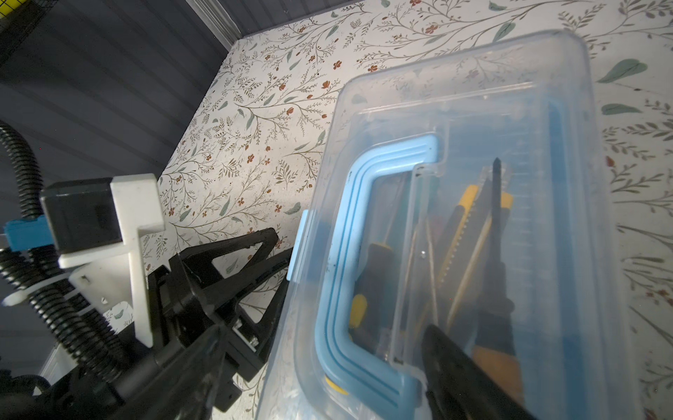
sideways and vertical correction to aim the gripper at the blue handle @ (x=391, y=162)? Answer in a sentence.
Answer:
Shift it 42 millimetres to the right and 45 millimetres up.
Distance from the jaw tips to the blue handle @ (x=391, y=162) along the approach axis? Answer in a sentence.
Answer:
That'd be 74 millimetres.
